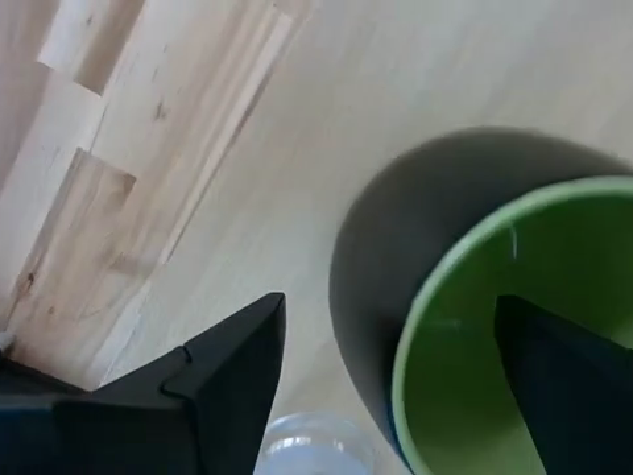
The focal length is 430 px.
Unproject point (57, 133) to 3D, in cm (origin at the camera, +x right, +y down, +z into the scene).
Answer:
(-18.3, -7.4, 32.3)

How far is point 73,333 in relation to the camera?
363 mm

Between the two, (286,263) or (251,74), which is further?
(251,74)

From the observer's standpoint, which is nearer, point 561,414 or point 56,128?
point 561,414

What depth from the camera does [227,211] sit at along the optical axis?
18.4 cm

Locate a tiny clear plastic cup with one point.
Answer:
[311, 442]

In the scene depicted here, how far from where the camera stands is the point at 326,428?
22.3 cm

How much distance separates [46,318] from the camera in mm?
359

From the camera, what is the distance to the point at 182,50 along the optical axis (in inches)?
12.22

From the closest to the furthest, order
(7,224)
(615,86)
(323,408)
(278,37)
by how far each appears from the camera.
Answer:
(615,86)
(323,408)
(278,37)
(7,224)

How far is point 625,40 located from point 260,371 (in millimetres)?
195

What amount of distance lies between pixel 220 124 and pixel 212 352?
27.6 centimetres

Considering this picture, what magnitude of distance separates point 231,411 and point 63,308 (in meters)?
0.340

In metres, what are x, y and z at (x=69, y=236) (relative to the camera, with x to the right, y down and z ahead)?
(-0.186, 0.000, 0.343)

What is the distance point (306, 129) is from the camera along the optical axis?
0.578 ft

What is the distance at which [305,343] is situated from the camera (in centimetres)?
21.0

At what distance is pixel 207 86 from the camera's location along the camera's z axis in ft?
1.040

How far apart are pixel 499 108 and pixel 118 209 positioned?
0.281 m
